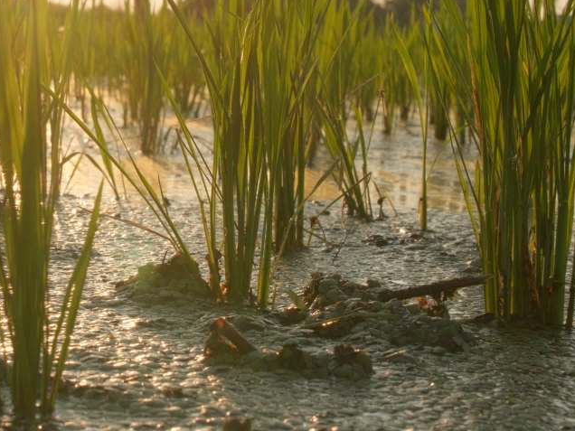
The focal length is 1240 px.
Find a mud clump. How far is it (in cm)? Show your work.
Location: (379, 315)
Edges: (302, 297), (472, 339)
Size in the image = √((472 - 302)² + (339 - 297)²) = 175 px
True size ≈ 10.7 cm
Distance from the camera = focal length × true size / size in the image = 1240 × 10.7 / 175 = 75.8 cm
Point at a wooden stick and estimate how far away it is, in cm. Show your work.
Location: (433, 287)
Edges: (377, 298), (492, 276)
Size in the image = √((492 - 377)² + (298 - 276)²) = 117 px
True size ≈ 7.5 cm
Distance from the camera = focal length × true size / size in the image = 1240 × 7.5 / 117 = 79.5 cm
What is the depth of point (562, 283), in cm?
75.6
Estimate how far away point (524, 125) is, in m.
0.745
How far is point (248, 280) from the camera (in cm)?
81.5
